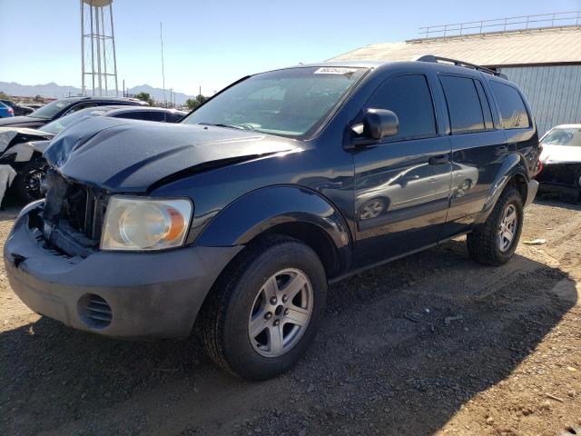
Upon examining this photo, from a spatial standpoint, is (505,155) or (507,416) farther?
(505,155)

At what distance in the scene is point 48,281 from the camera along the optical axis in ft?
7.45

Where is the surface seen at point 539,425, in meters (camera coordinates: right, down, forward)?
(1.29, 1.08, 2.41)

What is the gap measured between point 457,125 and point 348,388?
2.40 metres

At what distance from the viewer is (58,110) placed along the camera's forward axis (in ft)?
31.9

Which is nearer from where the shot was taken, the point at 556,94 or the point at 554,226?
the point at 554,226

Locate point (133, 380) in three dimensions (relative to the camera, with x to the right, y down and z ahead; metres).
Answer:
(-0.90, 0.93, 2.66)

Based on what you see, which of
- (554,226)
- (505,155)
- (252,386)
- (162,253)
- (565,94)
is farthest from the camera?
(565,94)

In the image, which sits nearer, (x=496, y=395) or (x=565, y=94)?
(x=496, y=395)

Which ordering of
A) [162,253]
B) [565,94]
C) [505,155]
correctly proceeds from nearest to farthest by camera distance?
1. [162,253]
2. [505,155]
3. [565,94]

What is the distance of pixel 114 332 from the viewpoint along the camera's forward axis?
7.20ft

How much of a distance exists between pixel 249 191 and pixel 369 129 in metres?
0.94

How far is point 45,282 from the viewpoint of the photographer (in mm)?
2281

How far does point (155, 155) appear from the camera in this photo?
7.80ft

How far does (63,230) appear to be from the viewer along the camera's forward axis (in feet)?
8.75

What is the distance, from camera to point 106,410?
7.87 feet

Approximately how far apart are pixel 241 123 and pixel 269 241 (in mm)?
1108

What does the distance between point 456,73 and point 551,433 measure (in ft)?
9.68

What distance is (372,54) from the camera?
34.8 m

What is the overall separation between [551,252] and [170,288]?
4986 mm

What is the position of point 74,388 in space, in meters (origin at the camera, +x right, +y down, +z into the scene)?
(-1.19, 0.94, 2.56)

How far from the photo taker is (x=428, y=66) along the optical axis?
3779 mm

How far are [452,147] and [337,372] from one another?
2042 mm
